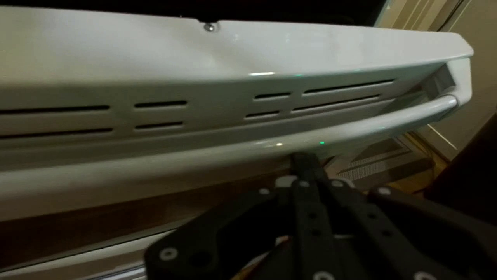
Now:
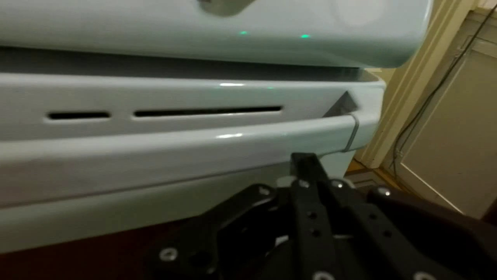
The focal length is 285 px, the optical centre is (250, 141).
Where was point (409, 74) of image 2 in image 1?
[416, 13]
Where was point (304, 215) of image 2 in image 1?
on the gripper
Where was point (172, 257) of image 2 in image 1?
on the gripper
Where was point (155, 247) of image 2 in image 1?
on the gripper
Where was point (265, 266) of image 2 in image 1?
on the gripper
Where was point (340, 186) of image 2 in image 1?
on the gripper
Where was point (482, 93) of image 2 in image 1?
[483, 31]
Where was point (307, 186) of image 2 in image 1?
on the gripper
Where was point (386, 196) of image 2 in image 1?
on the gripper
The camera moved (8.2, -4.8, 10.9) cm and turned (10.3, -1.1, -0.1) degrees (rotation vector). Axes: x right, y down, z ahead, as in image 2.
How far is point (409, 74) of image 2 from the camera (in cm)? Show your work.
In image 1: (416, 13)
Lens distortion: small
Without the rotation = (416, 13) rotated by (-10.3, 1.1, 0.1) degrees = (413, 70)
Shift in x = 413 - 409 = 4 px, too small to triangulate
Depth ≈ 129.1 cm
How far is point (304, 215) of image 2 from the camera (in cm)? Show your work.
In image 1: it moves with the camera, so can't triangulate
Depth ≈ 9.7 cm
